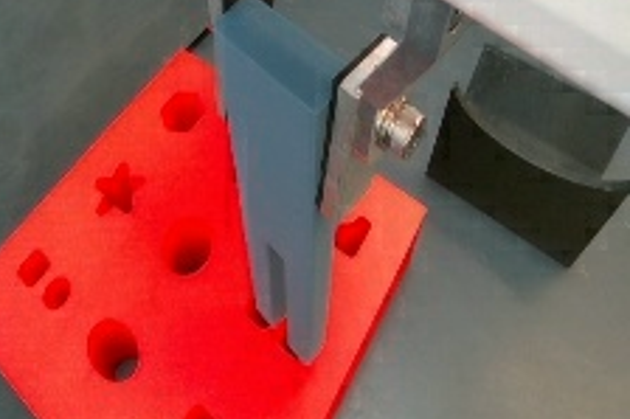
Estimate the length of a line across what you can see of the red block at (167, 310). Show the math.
Actual size ≈ 22.9 cm
Opposite edges: (29, 220), (331, 417)
Size in the image = √((331 − 29)² + (417 − 220)²) = 361 px
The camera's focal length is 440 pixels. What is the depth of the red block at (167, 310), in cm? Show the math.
Depth = focal length × actual size ÷ size in the image = 440 × 22.9 ÷ 361 = 27.9 cm
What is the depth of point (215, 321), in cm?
27.2
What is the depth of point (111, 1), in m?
0.402
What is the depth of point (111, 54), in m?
0.404
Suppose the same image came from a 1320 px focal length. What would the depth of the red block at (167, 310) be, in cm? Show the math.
Depth = focal length × actual size ÷ size in the image = 1320 × 22.9 ÷ 361 = 83.7 cm
